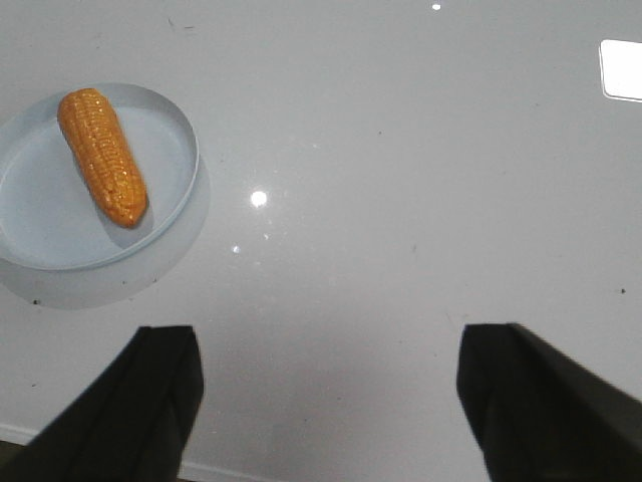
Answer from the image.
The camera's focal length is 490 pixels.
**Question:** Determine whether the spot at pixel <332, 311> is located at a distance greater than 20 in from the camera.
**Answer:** Nope.

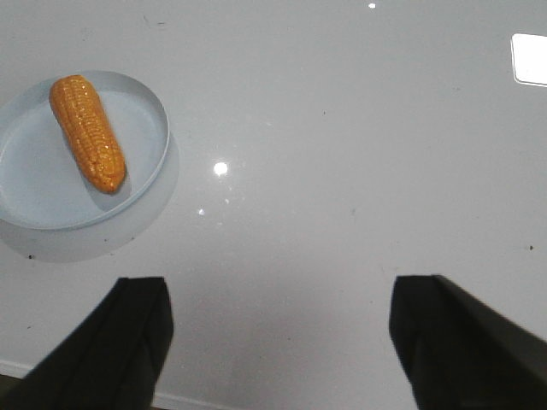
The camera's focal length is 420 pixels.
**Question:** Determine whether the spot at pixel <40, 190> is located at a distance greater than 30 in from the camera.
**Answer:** Nope.

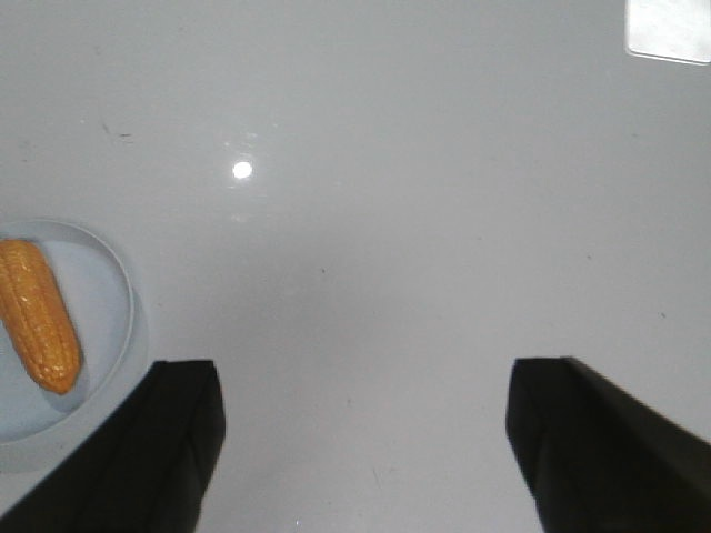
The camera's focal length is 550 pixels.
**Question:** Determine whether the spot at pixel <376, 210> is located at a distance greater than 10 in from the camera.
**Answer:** Yep.

